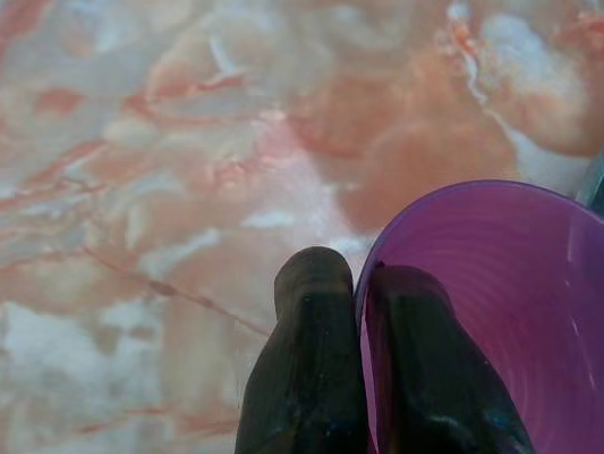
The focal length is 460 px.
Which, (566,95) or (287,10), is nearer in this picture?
(566,95)

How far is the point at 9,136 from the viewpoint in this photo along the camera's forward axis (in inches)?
9.56

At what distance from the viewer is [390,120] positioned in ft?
0.747

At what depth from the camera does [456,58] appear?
0.241m

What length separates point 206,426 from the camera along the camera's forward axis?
6.94 inches

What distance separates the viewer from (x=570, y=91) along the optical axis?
227mm

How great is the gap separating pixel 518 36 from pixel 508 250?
7.09 inches

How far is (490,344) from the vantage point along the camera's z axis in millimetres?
132

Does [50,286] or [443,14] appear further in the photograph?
[443,14]

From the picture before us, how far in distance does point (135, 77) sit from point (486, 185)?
21.1cm

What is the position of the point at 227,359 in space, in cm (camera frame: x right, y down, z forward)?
(-3.0, 5.4, 18.6)

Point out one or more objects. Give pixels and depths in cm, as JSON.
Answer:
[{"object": "pink cup", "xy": [516, 329], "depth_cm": 12.7}]

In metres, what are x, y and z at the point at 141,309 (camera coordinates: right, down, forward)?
(-0.069, 0.036, 0.197)

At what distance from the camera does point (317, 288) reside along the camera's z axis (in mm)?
79

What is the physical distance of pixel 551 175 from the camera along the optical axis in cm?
20.8

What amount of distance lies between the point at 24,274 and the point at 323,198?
5.55 inches

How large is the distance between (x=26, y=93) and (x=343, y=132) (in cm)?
17.8

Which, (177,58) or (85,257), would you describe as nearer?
(85,257)
